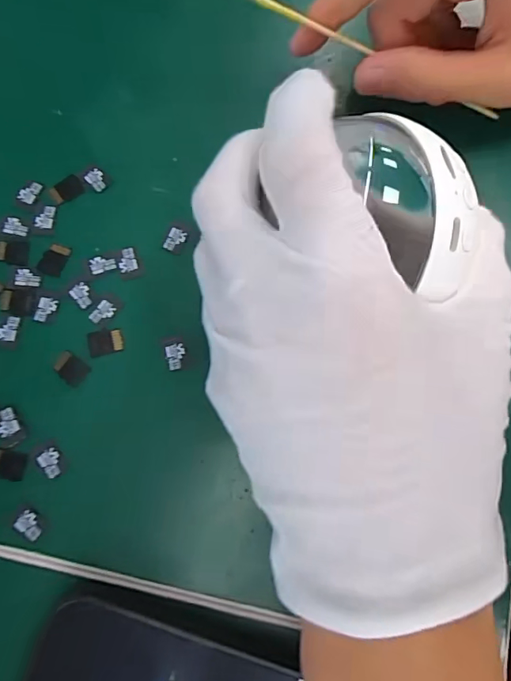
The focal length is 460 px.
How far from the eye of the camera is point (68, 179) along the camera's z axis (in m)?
0.21

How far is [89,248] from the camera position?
20.8 centimetres

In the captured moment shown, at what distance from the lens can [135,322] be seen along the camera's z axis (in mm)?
204

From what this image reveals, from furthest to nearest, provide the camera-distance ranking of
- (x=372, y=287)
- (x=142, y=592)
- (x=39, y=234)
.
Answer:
1. (x=39, y=234)
2. (x=142, y=592)
3. (x=372, y=287)

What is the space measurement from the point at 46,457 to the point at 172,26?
200 millimetres

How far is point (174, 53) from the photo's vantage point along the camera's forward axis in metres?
0.20

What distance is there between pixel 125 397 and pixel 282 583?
9.6 centimetres

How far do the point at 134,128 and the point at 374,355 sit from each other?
6.59 inches

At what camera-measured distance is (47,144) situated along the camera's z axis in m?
0.21

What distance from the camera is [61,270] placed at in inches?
8.11

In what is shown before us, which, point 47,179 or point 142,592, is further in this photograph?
point 47,179

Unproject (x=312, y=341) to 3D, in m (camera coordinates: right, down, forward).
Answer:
(0.014, 0.000, 0.115)

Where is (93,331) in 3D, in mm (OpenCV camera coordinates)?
(-71, -4, 202)

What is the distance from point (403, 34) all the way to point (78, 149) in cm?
15.9

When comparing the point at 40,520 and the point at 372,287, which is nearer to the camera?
the point at 372,287

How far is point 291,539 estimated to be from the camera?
0.15 metres

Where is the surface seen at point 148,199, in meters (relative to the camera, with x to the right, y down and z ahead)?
(-0.051, -0.067, 0.212)

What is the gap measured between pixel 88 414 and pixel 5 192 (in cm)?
11.2

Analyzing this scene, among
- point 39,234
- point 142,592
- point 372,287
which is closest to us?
point 372,287

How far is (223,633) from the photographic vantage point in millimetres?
180

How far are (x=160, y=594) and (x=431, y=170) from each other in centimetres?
18.3

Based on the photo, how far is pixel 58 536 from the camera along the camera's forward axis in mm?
191

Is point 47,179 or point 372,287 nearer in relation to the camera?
point 372,287
